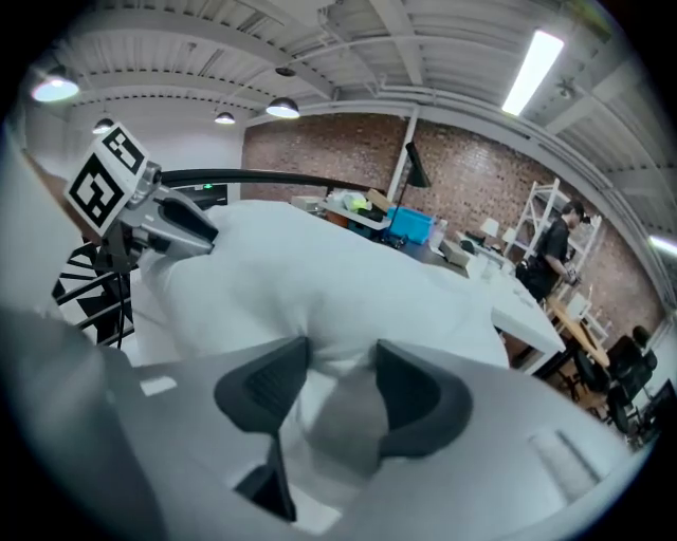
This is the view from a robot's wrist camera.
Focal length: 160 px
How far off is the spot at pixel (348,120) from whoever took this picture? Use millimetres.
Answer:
2541 millimetres
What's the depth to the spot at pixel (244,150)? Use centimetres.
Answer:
451.8 centimetres
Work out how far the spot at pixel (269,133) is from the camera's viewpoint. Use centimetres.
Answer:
370.6 centimetres
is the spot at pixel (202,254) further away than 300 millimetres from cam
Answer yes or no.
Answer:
no
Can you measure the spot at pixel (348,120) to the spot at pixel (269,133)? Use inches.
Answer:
107.8 inches
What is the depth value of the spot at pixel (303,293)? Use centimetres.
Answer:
12.2 centimetres
